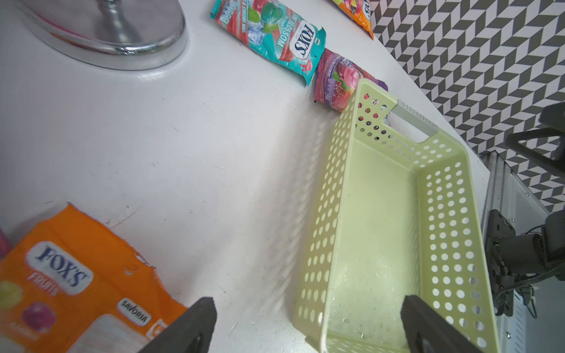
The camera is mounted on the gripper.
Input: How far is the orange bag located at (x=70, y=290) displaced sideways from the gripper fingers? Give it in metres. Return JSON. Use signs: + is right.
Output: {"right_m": -0.15}
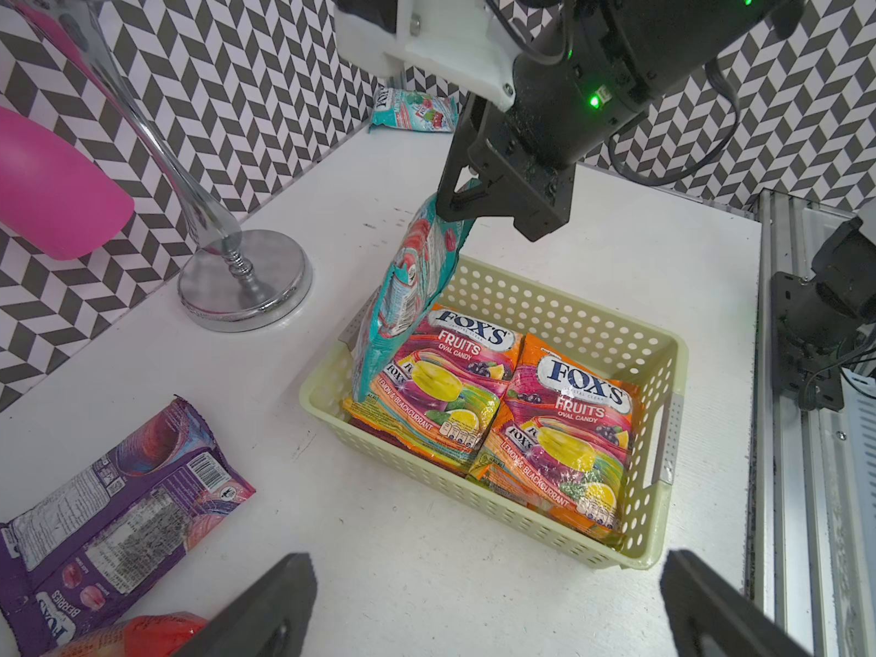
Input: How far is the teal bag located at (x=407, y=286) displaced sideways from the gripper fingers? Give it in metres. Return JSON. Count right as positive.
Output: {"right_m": -0.04}
